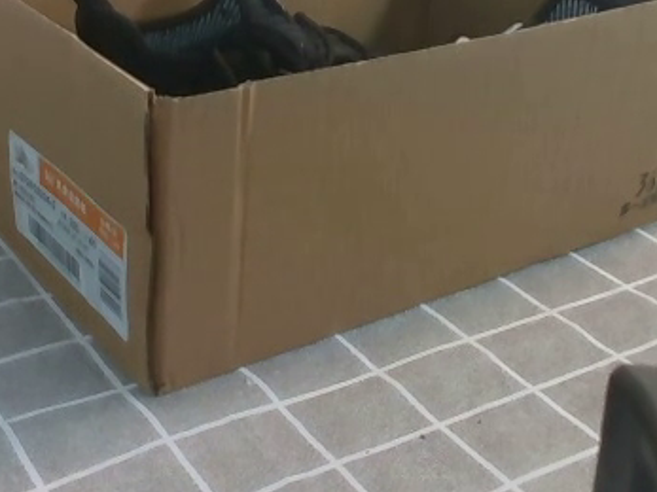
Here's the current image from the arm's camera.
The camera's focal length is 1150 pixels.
Question: Determine whether the point at column 247, row 233 is located at a distance greater than 0.33 m from the camera.
Answer: Yep.

Question: Estimate depth: the point at column 320, row 152.
Answer: 0.45 m.

Question: does the point at column 281, row 14 sit closer to the lens than the point at column 114, row 224 does
Answer: Nope.

